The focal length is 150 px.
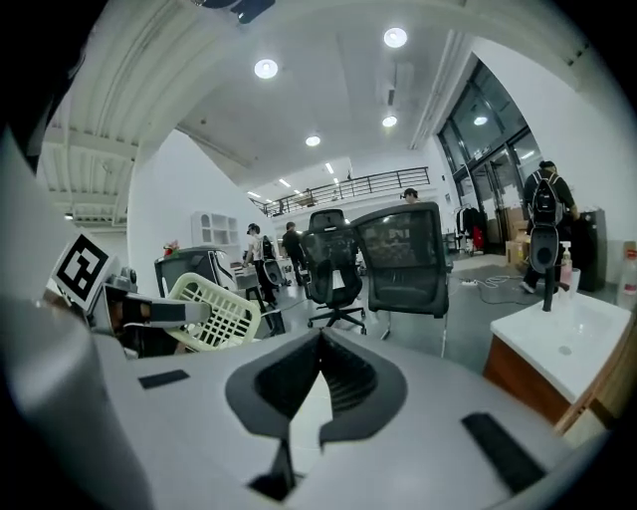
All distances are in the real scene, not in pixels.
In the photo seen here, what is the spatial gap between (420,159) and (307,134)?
4815 mm

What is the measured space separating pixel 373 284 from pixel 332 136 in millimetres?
6520

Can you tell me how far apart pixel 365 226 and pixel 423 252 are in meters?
0.339

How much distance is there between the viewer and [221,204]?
2.980 meters

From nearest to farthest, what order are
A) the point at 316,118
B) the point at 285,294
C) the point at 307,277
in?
the point at 307,277 → the point at 285,294 → the point at 316,118

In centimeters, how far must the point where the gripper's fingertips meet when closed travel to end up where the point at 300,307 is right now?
240.9

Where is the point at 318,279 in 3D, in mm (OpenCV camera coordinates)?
(-36, 213, 1360)

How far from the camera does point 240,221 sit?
3523mm

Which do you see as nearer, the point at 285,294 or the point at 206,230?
the point at 206,230

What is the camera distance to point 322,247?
50.15 inches

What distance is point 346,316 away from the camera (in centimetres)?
145.7

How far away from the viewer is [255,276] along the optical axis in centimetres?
307.8

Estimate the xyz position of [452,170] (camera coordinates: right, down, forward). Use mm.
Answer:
(4500, -2947, 3784)

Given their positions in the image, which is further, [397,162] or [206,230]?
[397,162]

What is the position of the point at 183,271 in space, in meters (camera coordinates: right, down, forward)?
(-1.248, 0.138, 1.070)

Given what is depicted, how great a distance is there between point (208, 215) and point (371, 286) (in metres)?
3.029

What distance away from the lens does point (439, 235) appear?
60.2 centimetres

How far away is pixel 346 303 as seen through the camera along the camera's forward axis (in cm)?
129.7

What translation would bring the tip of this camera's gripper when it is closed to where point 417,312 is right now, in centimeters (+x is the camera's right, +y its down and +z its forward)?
(53.8, 25.9, 61.8)

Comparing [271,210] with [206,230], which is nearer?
[206,230]

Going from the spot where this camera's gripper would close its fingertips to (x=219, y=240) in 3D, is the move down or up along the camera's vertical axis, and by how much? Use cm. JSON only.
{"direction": "up", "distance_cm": 36.9}

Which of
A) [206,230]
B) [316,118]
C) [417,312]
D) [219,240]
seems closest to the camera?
[417,312]

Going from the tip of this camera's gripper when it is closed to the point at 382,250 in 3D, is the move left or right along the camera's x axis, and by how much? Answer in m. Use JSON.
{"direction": "right", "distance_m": 0.357}

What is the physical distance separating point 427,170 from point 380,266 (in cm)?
675.4

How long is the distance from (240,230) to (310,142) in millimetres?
4355

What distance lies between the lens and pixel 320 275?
1357 mm

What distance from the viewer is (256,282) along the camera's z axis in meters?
3.080
